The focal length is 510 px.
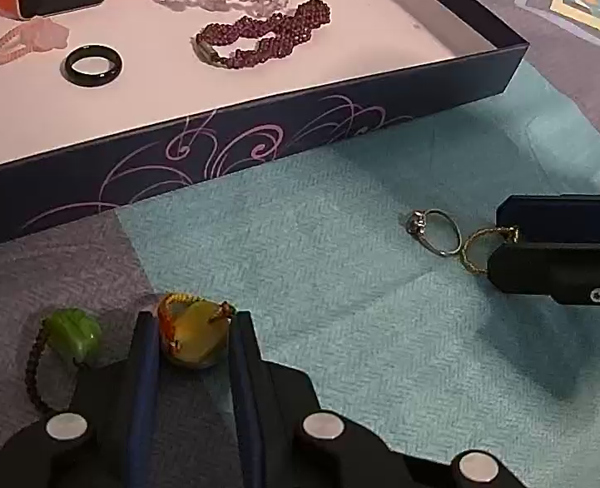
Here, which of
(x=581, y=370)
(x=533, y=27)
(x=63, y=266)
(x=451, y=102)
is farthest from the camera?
(x=533, y=27)

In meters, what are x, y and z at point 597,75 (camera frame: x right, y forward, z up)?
(0.214, 0.301, 0.108)

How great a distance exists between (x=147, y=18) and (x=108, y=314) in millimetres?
141

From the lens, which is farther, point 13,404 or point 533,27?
point 533,27

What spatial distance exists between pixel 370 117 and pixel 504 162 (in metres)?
0.069

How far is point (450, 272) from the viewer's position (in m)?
0.166

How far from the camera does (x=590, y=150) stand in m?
0.237

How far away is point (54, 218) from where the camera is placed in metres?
0.131

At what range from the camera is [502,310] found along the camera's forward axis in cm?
16.3

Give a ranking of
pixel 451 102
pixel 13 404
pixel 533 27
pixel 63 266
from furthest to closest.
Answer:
pixel 533 27
pixel 451 102
pixel 63 266
pixel 13 404

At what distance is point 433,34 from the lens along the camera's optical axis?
25.8 cm

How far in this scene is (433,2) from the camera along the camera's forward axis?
25.3 cm

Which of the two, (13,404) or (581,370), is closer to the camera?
(13,404)

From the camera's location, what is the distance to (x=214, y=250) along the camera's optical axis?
14.7 centimetres

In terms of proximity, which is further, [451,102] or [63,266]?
[451,102]

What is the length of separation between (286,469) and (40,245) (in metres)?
0.096

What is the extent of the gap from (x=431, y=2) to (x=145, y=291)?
222mm

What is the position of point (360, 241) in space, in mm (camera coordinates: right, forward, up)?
(20, 163, 1)

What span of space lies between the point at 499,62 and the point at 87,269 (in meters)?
0.192

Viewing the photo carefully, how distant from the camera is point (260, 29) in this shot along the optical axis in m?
0.213

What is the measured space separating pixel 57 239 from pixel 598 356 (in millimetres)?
188

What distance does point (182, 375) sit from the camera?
123 millimetres

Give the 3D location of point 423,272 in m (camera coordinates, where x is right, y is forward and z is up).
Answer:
(0.040, 0.163, -0.010)
